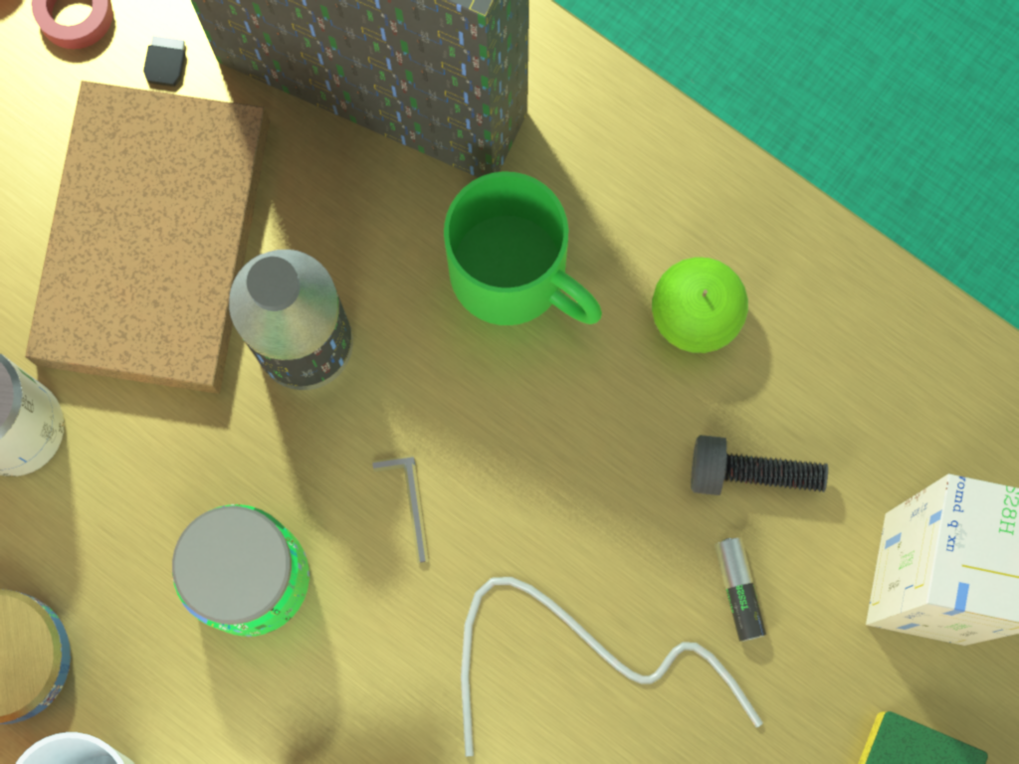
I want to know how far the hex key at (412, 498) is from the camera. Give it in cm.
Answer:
From the lens, the hex key at (412, 498) is about 131 cm away.
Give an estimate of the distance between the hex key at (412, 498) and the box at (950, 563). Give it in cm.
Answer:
The segment joining the hex key at (412, 498) and the box at (950, 563) has a length of 37 cm.
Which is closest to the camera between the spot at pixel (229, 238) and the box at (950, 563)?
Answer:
Between the spot at pixel (229, 238) and the box at (950, 563), the lens is nearest to the box at (950, 563).
